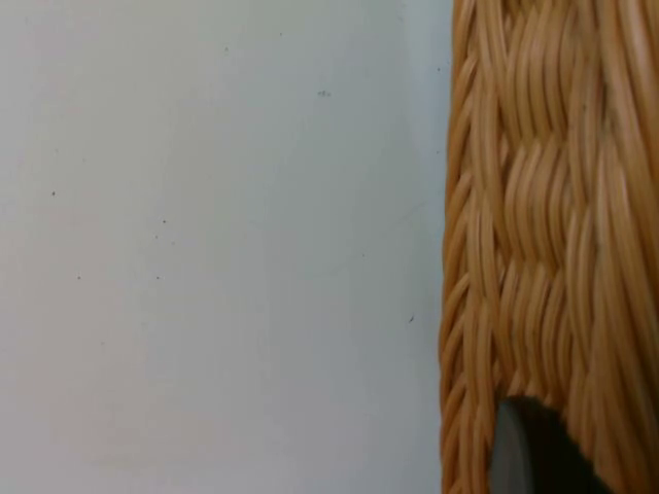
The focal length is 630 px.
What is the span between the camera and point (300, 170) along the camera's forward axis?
0.276m

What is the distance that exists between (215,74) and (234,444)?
149 mm

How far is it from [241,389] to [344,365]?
50mm

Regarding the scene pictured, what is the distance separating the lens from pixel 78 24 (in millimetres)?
230

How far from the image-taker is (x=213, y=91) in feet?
0.841

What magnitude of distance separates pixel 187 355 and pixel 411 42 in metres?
0.185

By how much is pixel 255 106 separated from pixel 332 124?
0.124ft

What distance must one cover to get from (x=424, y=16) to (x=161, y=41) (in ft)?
0.447

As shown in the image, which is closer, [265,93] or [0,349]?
[0,349]

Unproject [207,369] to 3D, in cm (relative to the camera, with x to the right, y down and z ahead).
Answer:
(-5.0, 4.4, 25.0)

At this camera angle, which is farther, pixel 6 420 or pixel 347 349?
pixel 347 349

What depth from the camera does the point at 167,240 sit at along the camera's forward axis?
9.58 inches

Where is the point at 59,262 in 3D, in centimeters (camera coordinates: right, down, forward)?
(-9.6, 0.2, 22.3)

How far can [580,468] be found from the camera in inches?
3.53

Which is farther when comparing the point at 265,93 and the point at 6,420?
the point at 265,93

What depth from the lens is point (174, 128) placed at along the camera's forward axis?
0.247 meters

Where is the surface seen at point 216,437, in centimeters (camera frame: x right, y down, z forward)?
(-4.6, 7.1, 25.0)

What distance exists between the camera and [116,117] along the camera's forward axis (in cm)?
23.6

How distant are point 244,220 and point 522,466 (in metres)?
0.185

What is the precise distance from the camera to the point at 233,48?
0.859 feet

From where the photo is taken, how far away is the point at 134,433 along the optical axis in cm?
23.4
